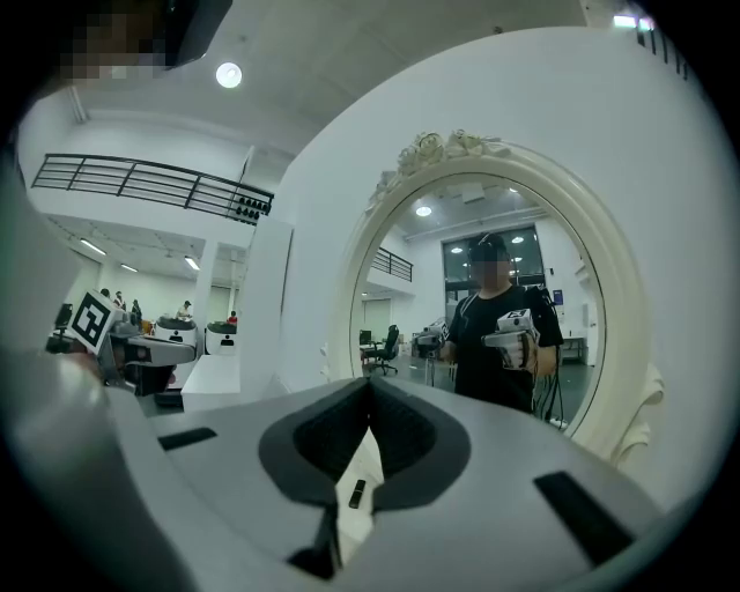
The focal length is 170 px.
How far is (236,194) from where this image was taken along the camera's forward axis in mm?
2612

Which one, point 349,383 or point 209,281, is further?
point 209,281

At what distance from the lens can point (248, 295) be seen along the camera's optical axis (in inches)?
37.06

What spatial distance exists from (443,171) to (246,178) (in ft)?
15.954

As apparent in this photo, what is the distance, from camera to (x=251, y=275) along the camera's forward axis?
96.6 cm

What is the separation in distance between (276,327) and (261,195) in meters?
3.563

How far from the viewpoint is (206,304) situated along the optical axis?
7.064 feet

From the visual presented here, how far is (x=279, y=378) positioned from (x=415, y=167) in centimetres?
113.4

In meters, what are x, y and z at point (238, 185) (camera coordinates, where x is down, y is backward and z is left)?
(-2.120, -2.614, 2.539)

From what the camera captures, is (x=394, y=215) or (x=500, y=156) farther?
(x=394, y=215)

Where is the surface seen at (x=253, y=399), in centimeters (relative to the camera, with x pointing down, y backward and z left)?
(64.9, -86.2, 70.6)

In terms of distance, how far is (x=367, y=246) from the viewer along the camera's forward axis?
395 mm

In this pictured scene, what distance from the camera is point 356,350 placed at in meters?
0.411

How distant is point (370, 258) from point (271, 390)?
973mm

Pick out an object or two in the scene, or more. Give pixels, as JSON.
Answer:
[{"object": "stick", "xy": [356, 493]}]

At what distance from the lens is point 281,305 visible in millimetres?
1067

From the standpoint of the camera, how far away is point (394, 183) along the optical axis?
322 mm

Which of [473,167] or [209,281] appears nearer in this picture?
[473,167]
